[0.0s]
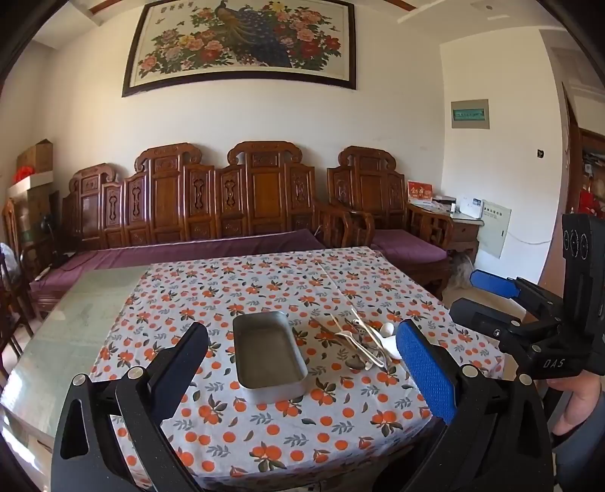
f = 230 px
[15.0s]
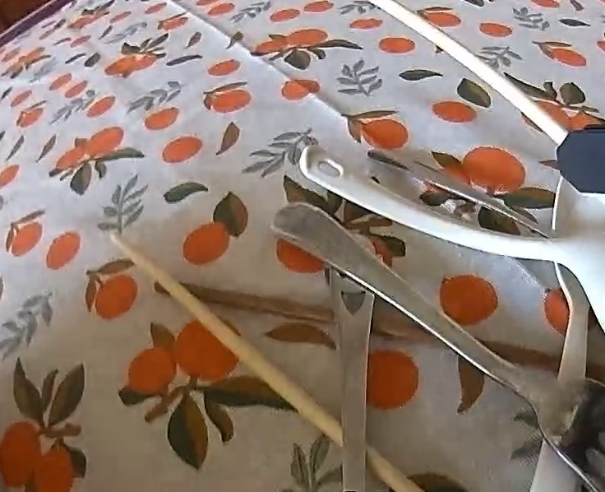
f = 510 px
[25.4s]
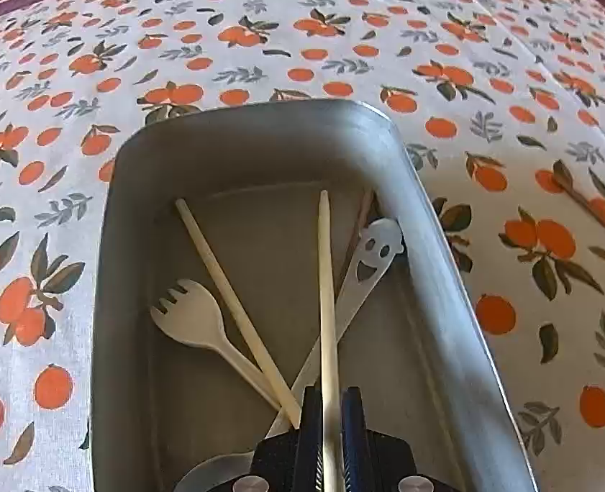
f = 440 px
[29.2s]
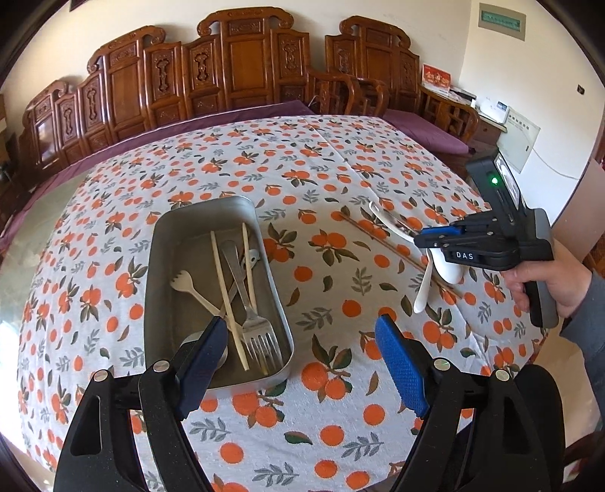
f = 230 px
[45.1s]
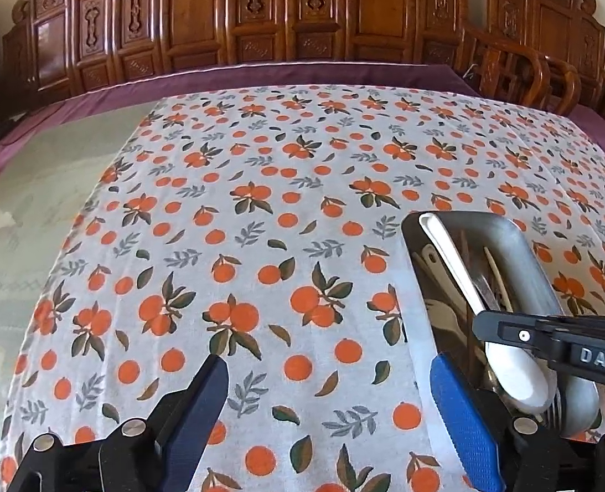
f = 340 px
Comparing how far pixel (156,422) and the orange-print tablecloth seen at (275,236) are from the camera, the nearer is pixel (156,422).
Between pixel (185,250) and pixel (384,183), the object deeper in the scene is pixel (384,183).
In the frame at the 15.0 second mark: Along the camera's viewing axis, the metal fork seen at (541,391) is 0.142 metres out.
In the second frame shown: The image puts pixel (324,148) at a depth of 0.232 metres.
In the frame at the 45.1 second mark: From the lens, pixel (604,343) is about 0.087 metres away.
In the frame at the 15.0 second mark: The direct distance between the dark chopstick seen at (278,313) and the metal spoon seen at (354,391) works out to 0.041 metres.
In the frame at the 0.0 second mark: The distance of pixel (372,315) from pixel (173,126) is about 1.689 metres.
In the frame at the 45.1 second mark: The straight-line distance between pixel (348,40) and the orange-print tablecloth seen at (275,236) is 1.104 metres.
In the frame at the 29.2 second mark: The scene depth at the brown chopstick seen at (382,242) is 0.303 metres.
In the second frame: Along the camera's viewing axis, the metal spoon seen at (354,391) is 0.155 metres out.
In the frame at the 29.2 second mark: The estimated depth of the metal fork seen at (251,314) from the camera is 0.219 metres.
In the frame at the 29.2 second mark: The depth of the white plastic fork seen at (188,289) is 0.222 metres.
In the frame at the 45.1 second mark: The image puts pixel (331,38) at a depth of 1.109 metres.
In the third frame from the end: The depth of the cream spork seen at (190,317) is 0.169 metres.
